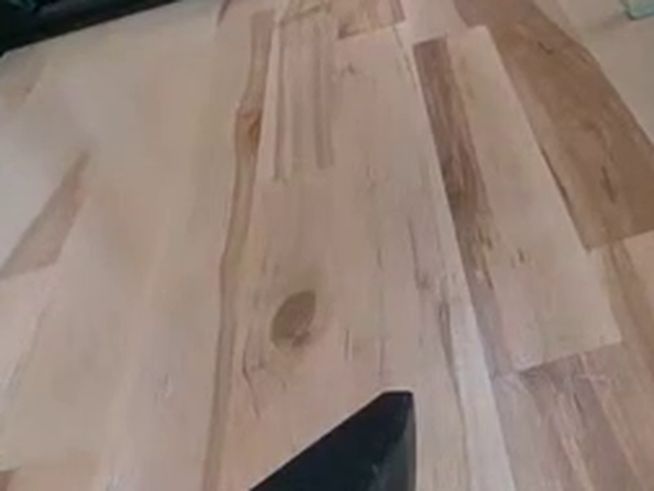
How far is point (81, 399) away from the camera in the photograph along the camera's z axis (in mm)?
330

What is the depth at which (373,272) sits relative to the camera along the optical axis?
328mm

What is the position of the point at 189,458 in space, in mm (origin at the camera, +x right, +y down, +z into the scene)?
(-43, 69, 282)

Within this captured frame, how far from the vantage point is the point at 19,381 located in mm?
353

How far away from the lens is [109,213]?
44.5 centimetres

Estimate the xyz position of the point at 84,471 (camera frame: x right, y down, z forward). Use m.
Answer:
(-0.079, 0.076, 0.295)

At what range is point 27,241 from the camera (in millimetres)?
451

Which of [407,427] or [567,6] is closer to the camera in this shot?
[407,427]

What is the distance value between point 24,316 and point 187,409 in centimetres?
12.2

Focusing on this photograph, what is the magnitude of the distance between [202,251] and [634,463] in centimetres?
22.4

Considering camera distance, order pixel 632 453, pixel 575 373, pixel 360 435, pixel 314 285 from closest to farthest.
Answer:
pixel 360 435
pixel 632 453
pixel 575 373
pixel 314 285

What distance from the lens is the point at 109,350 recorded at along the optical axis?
348 mm

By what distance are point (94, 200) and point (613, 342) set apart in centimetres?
29.8

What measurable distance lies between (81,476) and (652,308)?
197mm

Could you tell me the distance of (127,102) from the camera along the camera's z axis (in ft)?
1.841

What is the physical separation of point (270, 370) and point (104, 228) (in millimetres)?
165

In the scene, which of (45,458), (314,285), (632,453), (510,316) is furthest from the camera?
(314,285)

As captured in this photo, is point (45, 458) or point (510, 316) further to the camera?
point (45, 458)

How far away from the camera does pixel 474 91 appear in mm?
424

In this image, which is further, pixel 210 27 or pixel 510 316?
pixel 210 27

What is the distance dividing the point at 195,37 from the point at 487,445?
0.455 metres

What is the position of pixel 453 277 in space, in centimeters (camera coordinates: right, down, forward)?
(4.7, 1.2, 30.8)

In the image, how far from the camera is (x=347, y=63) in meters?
0.502
